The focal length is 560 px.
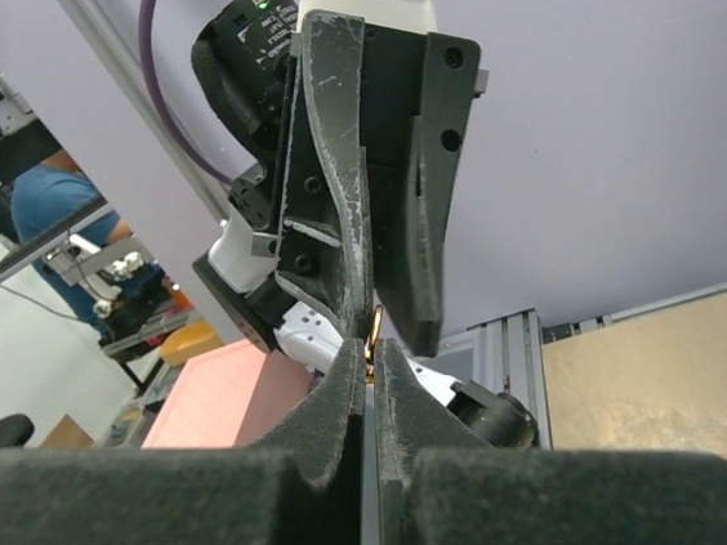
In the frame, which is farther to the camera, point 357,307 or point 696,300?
point 696,300

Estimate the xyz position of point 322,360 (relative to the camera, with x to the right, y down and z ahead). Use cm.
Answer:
(-4.0, 8.6, 55.0)

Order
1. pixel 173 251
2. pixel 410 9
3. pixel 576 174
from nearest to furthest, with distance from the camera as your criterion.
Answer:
1. pixel 410 9
2. pixel 576 174
3. pixel 173 251

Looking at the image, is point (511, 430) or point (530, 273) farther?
point (530, 273)

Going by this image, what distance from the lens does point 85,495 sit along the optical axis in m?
0.03

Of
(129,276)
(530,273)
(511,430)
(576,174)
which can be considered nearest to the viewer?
(511,430)

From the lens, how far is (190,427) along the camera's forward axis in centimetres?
72.8

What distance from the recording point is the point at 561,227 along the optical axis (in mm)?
676

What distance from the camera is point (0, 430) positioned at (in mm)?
2355

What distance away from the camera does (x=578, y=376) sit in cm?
63.2

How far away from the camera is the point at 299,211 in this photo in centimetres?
21.4

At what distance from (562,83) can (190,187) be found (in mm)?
493

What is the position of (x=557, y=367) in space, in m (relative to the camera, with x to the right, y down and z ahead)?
(0.231, 0.114, 0.658)

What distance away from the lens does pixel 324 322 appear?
1.830ft

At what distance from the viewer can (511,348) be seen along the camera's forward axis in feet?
2.37

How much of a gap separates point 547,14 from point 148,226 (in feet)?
1.97

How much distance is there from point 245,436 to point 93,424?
2545 millimetres

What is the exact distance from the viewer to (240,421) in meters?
0.68

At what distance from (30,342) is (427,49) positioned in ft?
9.83

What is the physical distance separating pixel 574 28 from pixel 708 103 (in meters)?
0.16

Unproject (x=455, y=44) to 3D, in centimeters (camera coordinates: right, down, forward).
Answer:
(3.4, -8.4, 20.8)

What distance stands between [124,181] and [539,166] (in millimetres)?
559

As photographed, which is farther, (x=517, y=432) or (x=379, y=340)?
(x=517, y=432)
